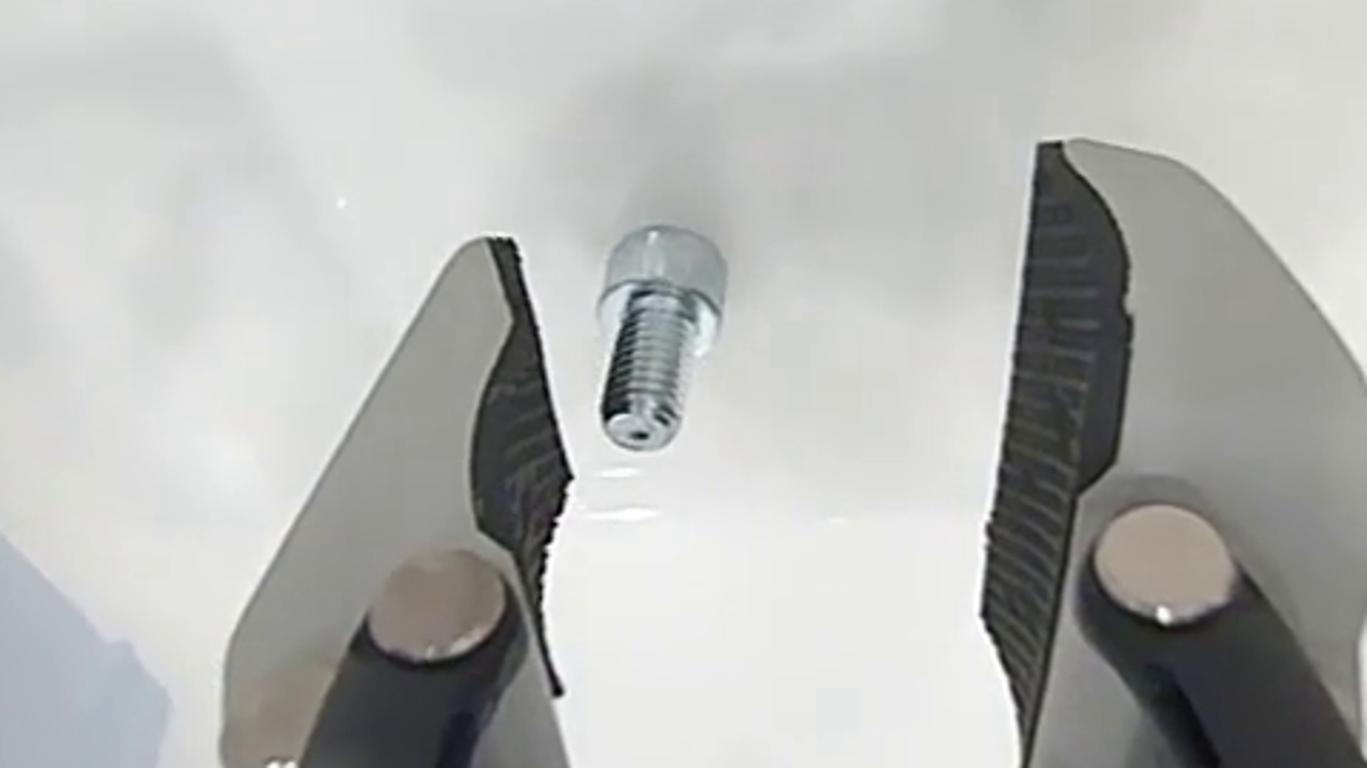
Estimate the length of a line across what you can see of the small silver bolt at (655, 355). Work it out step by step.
True size ≈ 2.3 cm
Edge pixels: (647, 453), (666, 226)
Size in pixels = √((666 - 647)² + (453 - 226)²) = 228 px
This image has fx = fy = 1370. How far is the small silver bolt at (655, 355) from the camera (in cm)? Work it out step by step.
Distance = focal length × true size / size in pixels = 1370 × 2.3 / 228 = 13.8 cm
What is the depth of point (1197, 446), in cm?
9.4
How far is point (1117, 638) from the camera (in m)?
0.08
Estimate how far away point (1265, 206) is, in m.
0.13
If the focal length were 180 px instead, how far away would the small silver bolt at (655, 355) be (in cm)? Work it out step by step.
Distance = focal length × true size / size in pixels = 180 × 2.3 / 228 = 1.8 cm
